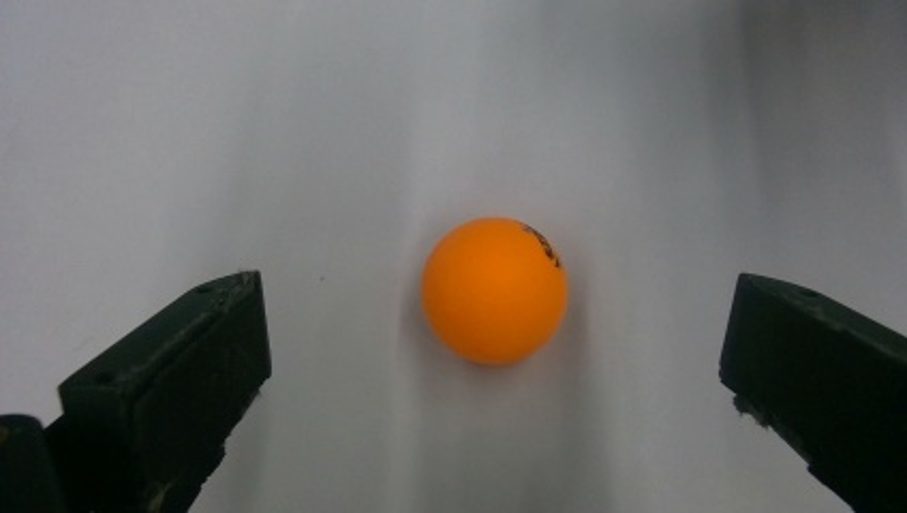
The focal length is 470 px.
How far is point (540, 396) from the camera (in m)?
0.145
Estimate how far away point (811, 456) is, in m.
0.070
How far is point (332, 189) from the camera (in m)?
0.172
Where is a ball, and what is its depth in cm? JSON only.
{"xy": [493, 291], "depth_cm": 11.5}
